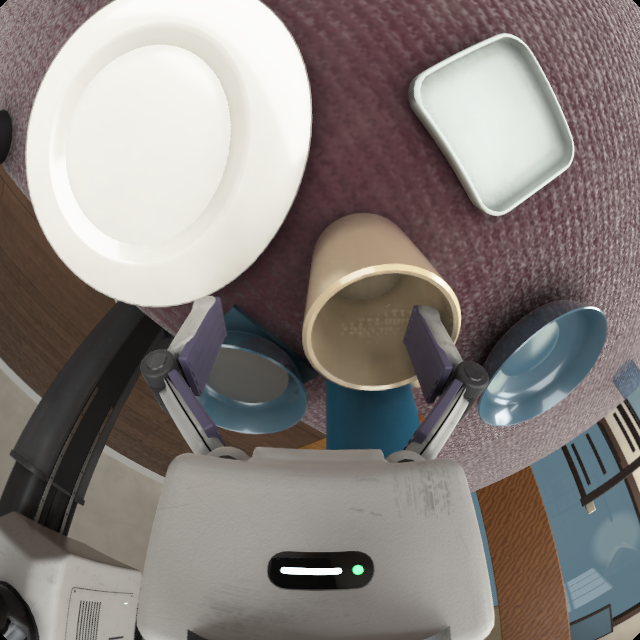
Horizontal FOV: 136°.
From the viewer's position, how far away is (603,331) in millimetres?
174

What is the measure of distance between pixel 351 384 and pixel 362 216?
4.02 inches

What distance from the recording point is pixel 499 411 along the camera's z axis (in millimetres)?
267

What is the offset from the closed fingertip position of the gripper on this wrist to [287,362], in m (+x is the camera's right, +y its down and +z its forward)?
(-0.024, 0.034, 0.077)

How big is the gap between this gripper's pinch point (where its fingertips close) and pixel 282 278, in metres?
0.078

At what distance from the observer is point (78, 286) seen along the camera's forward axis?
41.43 inches

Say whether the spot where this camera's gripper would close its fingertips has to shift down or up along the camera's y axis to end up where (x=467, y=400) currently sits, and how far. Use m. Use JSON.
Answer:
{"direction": "down", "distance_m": 0.032}

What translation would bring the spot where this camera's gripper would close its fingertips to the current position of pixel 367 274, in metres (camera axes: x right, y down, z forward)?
(0.020, -0.017, -0.036)

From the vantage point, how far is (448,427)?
81 millimetres

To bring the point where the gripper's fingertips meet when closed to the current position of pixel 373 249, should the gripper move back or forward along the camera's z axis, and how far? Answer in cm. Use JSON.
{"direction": "back", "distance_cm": 2.4}

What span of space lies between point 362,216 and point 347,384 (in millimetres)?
102

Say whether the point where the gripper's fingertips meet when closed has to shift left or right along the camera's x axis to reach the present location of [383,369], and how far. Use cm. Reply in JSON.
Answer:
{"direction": "right", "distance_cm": 3.8}

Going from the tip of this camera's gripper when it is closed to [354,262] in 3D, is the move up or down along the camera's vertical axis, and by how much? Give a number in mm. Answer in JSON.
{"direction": "up", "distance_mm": 23}

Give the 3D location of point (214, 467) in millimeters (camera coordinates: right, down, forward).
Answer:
(-23, 32, 49)

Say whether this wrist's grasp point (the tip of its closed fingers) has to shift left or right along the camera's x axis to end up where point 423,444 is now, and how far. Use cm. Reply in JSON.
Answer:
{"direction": "right", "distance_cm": 3.5}

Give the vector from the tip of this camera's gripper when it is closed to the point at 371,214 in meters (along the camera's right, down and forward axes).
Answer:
(0.035, -0.069, 0.029)

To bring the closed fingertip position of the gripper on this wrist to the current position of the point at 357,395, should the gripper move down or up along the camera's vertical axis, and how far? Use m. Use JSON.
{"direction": "down", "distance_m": 0.049}

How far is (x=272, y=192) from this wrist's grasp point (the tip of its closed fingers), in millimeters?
82

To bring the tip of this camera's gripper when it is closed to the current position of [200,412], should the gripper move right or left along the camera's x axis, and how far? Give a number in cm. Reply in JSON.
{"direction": "left", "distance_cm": 3.5}

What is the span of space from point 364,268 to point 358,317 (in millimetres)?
92
